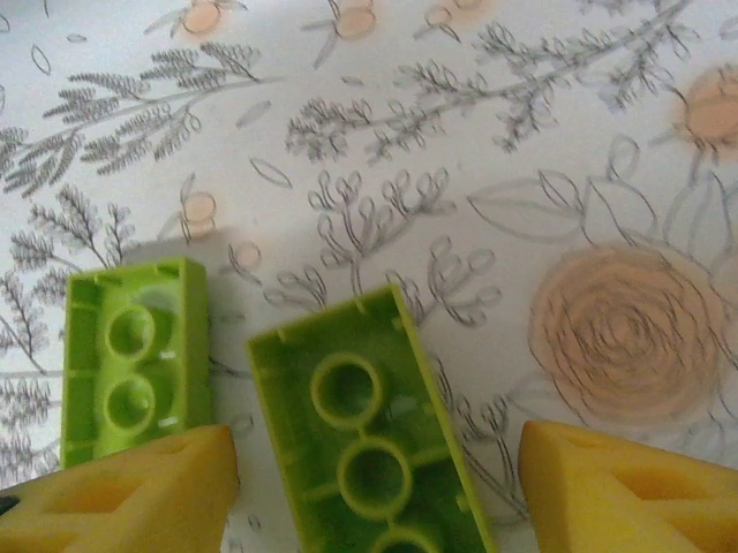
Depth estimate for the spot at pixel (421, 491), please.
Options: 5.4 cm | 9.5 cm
9.5 cm
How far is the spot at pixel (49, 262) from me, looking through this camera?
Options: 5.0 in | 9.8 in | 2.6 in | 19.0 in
5.0 in
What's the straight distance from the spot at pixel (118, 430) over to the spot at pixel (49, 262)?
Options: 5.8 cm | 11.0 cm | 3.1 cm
5.8 cm
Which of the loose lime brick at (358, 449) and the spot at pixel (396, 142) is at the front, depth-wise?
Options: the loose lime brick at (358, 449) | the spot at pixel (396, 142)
the loose lime brick at (358, 449)
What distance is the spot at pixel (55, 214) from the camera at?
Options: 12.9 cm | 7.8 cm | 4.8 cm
12.9 cm
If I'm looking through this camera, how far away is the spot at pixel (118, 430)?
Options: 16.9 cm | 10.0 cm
10.0 cm
